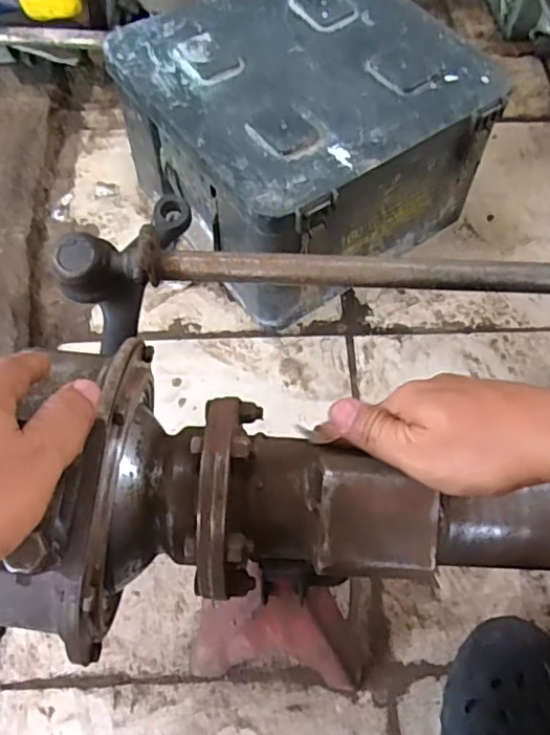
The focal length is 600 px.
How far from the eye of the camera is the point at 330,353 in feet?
2.579

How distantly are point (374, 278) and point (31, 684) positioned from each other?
516 millimetres

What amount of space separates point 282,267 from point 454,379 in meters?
0.158

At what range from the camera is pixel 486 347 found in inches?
30.97

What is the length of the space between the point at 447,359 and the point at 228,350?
28.3 centimetres

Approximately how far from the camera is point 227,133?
65.7 centimetres

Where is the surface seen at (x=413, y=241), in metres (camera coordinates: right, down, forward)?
(0.190, -0.173, 0.832)

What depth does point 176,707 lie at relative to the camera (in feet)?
1.924

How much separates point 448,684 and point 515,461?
16.39 inches

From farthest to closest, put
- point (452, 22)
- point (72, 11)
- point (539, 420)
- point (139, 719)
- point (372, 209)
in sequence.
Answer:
point (452, 22) > point (72, 11) > point (372, 209) > point (139, 719) > point (539, 420)

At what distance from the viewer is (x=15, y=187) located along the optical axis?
2.805 ft

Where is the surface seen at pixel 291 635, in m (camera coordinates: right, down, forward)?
(0.015, 0.239, 0.535)

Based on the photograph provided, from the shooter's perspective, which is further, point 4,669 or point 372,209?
point 372,209

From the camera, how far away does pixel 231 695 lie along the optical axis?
1.945 feet

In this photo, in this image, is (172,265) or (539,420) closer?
(539,420)

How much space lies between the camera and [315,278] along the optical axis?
16.67 inches

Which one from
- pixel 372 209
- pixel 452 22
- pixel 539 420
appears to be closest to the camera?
pixel 539 420

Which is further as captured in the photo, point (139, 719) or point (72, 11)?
point (72, 11)

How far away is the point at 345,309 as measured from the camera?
2.684 feet

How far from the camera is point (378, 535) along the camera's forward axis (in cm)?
32.6

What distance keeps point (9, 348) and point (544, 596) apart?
680 millimetres

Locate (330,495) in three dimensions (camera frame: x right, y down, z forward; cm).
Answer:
(3.0, 7.0, 32.9)

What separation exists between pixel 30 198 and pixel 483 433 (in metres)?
0.777
